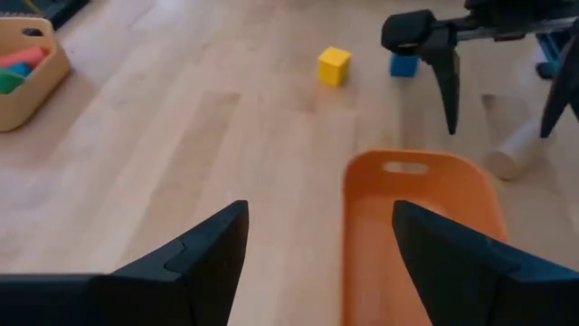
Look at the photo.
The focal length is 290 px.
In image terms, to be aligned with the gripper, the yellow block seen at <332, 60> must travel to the left.
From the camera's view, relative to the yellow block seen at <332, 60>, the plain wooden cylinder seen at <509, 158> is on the right.
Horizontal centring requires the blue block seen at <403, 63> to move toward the left.
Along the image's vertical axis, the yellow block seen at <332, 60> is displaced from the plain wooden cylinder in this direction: up.
